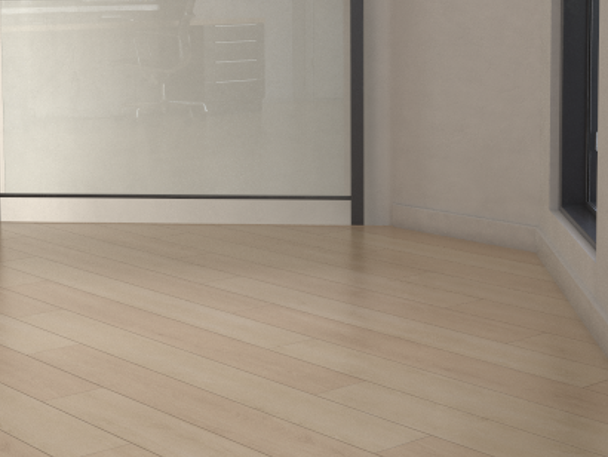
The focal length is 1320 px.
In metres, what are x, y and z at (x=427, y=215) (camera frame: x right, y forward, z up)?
(0.49, 5.34, 0.05)

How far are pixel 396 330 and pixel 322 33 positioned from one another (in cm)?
189

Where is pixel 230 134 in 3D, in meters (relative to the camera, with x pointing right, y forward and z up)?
(-0.31, 5.49, 0.39)

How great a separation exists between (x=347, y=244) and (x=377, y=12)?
100 cm

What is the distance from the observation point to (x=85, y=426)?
300 cm

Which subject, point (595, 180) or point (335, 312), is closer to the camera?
point (335, 312)

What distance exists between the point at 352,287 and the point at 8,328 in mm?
1174

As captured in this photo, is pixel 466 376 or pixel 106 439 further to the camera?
pixel 466 376

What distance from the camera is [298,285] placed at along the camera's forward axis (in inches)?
174

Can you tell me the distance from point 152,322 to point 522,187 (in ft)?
5.62

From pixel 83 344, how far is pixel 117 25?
2118 mm

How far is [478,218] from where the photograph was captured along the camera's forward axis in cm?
516

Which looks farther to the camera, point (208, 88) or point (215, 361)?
point (208, 88)

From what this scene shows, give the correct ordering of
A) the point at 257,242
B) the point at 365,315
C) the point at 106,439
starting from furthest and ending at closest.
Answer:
1. the point at 257,242
2. the point at 365,315
3. the point at 106,439

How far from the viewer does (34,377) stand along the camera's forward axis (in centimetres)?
336

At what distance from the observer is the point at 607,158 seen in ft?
11.9

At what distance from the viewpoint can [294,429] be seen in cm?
301

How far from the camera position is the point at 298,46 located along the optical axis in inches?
213

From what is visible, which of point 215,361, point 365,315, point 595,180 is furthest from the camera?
point 595,180

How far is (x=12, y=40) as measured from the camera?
5455mm

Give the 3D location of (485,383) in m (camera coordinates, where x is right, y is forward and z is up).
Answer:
(0.44, 3.38, -0.38)

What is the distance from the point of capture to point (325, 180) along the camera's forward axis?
5.51 metres

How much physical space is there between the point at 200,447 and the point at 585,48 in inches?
90.9
